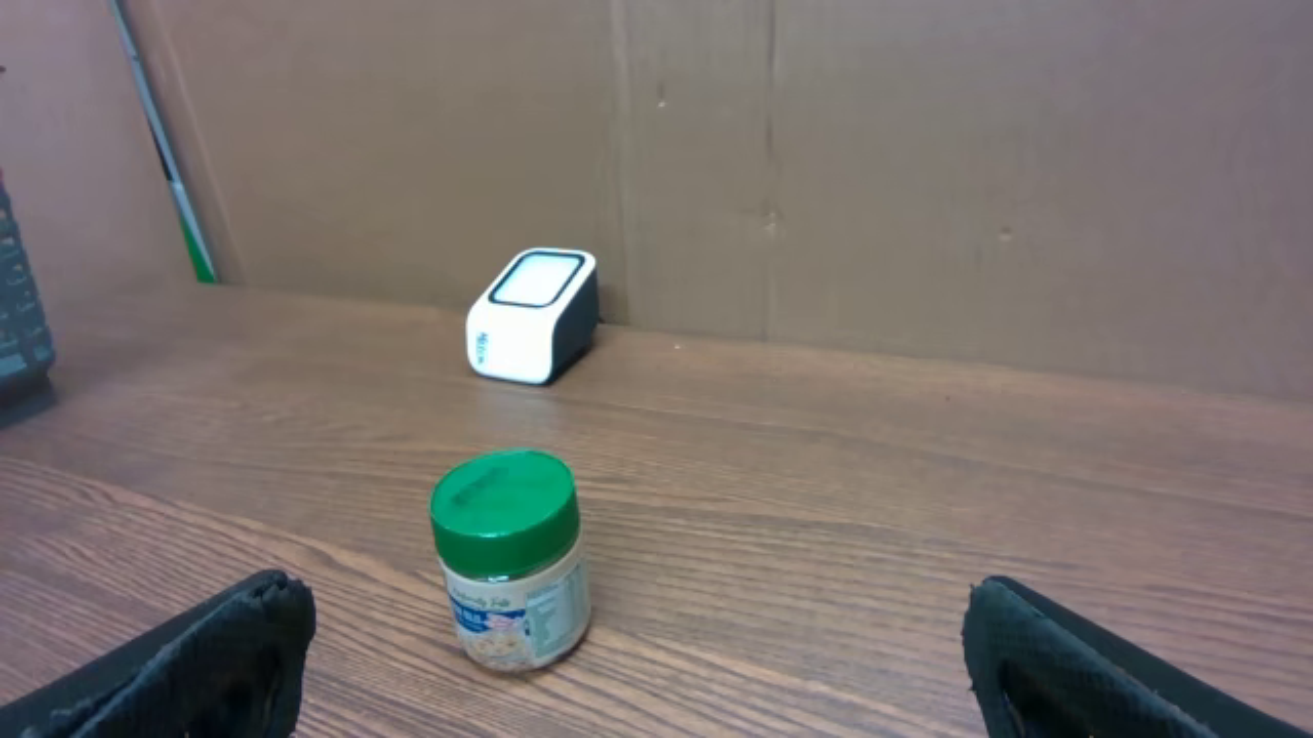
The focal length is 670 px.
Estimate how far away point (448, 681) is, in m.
0.308
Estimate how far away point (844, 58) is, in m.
0.528
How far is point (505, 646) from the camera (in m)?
0.299
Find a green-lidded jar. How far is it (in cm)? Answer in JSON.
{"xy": [503, 505], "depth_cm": 29.2}
